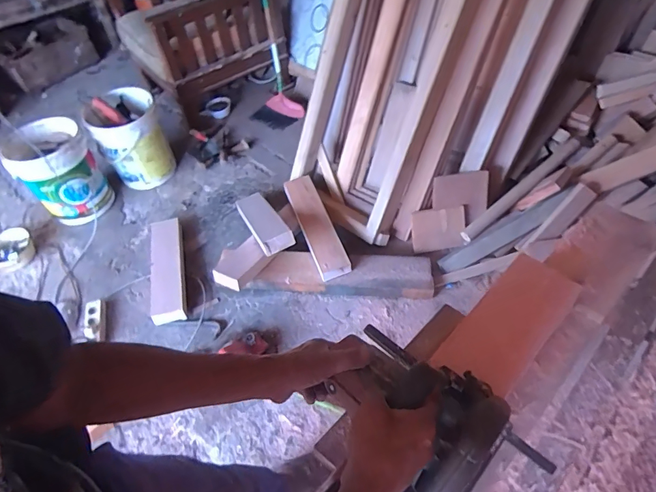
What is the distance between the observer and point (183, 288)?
64.78 inches

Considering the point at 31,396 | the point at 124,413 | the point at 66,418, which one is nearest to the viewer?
the point at 31,396

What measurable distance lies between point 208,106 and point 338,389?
2138 mm

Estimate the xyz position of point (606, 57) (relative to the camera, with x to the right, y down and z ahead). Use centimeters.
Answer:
(115.8, -78.3, 173.7)

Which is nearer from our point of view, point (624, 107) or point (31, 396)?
point (31, 396)

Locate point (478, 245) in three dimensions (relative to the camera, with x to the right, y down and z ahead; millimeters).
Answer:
(574, -1, 1584)

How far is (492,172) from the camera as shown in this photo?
1.629 metres

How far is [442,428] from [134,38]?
2.232 meters

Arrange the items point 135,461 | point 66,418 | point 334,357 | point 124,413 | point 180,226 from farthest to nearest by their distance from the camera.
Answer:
point 180,226
point 135,461
point 334,357
point 124,413
point 66,418

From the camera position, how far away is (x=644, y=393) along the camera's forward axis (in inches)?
28.90

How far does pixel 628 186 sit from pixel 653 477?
98.4cm

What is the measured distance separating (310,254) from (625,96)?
1.386 metres

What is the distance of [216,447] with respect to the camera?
1.290 meters

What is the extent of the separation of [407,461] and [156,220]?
1.755m

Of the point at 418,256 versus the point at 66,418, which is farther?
the point at 418,256

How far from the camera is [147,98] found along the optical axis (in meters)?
1.824

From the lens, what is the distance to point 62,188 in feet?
5.446

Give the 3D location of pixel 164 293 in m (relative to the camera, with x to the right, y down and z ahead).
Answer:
(-0.639, 0.185, 1.630)

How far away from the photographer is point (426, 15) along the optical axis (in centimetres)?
154.0

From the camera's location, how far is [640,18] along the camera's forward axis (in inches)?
66.60

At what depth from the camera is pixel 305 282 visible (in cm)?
158.7

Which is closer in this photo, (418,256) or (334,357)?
(334,357)

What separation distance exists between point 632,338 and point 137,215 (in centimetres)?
184.1
